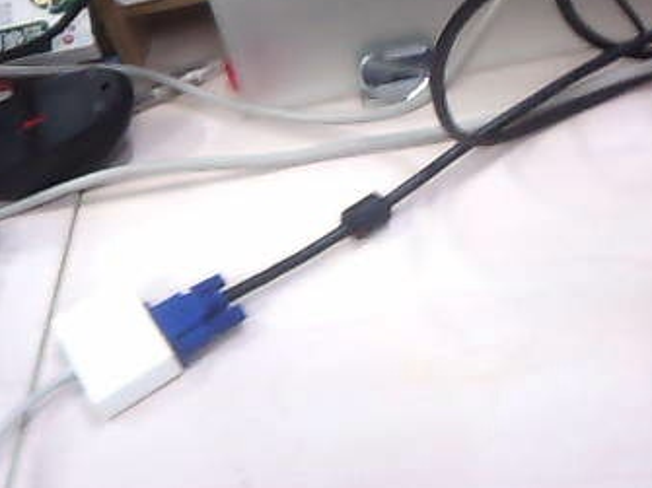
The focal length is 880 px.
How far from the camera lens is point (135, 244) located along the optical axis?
0.453 meters

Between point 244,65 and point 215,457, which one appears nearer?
point 215,457

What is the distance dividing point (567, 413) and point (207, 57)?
1.070ft

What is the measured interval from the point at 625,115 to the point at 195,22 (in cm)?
27.9

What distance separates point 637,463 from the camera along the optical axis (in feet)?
1.040

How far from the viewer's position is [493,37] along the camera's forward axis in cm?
47.7

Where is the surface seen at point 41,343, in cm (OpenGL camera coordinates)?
(-13.6, -4.8, -41.7)

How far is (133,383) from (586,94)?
266 millimetres

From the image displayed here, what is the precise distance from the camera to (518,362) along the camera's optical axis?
0.356m

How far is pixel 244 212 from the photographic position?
452 millimetres

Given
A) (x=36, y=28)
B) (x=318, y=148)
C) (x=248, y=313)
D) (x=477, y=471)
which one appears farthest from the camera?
(x=36, y=28)

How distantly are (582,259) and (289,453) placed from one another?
14.9 centimetres

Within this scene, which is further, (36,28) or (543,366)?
(36,28)

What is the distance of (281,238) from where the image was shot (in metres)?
0.433

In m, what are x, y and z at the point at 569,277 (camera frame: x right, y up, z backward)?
(0.101, -0.014, -0.380)

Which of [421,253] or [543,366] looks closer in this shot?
[543,366]

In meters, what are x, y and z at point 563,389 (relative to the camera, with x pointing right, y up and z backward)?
(0.089, -0.055, -0.343)

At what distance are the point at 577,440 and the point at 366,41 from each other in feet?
0.806

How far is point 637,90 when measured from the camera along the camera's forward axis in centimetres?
45.4

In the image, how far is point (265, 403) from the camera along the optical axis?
1.202ft

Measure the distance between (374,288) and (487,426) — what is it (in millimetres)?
85

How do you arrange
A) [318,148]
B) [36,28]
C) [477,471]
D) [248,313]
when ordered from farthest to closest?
1. [36,28]
2. [318,148]
3. [248,313]
4. [477,471]

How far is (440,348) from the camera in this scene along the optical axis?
368 mm
